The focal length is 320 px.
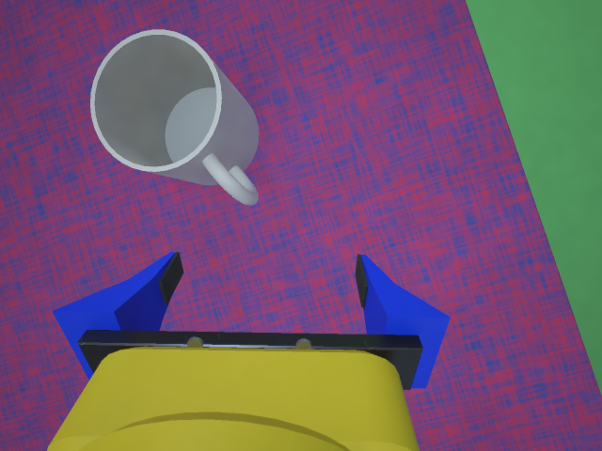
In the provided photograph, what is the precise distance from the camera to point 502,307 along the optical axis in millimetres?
251

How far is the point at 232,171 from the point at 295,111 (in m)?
0.074

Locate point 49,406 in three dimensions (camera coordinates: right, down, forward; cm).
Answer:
(-23.9, 17.2, 30.6)

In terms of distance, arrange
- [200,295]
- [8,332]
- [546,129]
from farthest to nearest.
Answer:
[546,129] > [8,332] > [200,295]

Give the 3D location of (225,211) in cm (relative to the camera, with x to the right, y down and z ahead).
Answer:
(-6.5, -1.2, 27.9)

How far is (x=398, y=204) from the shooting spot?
0.260m

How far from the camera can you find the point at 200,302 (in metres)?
0.284

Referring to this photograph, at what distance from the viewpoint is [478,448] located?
0.840 feet

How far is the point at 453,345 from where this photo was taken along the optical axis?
0.842 feet

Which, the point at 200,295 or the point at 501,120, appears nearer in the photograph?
the point at 501,120

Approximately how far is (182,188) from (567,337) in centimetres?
33.1

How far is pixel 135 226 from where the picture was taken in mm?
290

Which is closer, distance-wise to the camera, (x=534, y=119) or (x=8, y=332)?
(x=8, y=332)

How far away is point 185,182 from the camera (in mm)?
283

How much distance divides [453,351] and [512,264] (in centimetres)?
8.2

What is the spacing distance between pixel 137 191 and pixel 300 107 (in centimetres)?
16.2

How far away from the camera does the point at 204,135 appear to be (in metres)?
0.276
